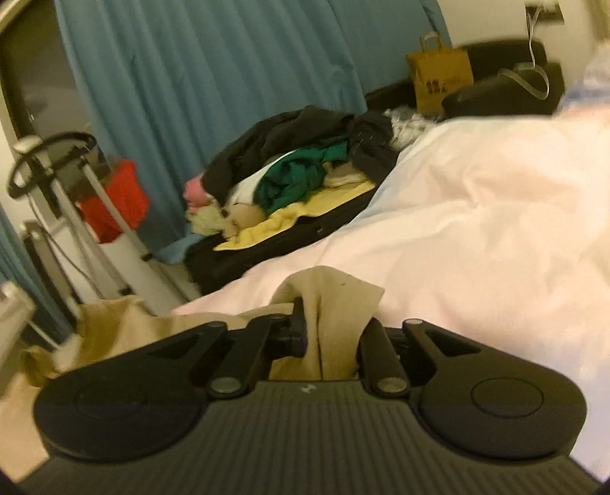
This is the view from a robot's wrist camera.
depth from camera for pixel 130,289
0.73 meters
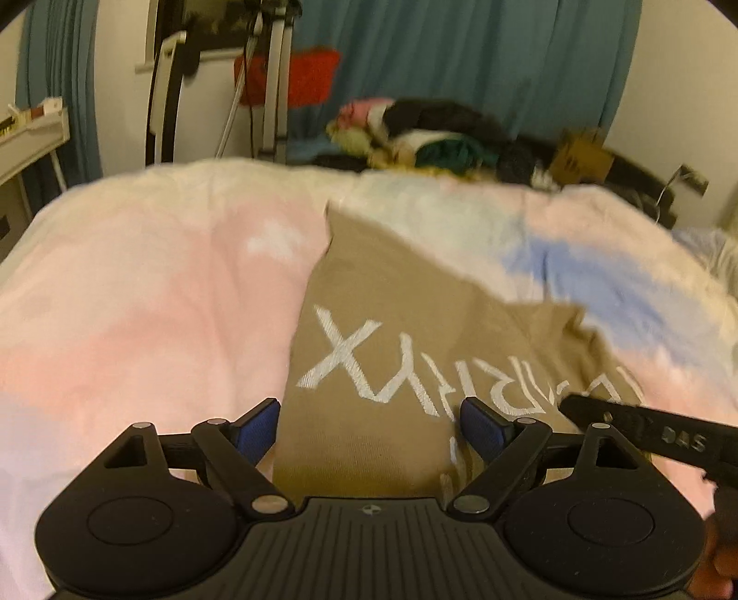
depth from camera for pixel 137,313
0.21 meters
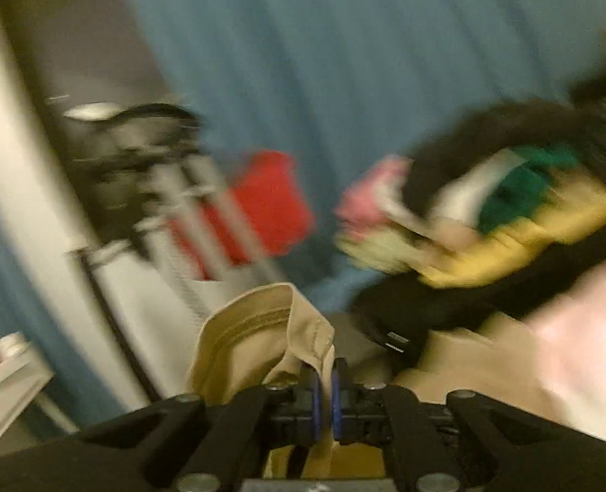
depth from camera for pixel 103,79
1.38 meters
